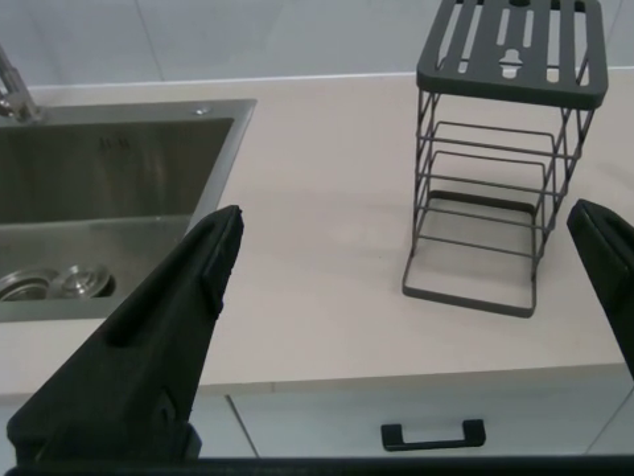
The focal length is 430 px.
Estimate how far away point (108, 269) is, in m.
0.62
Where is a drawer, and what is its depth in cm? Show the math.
Position in the image: (544, 415)
Edges: (247, 434), (615, 411)
Span in the image = √((615 − 247)² + (434 − 411)²) = 369 px
Physical span ≈ 35.3 cm
Depth = focal length × physical span ÷ span in the image = 430 × 35.3 ÷ 369 = 41.1 cm
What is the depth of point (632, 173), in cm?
51.3
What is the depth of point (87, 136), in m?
0.62
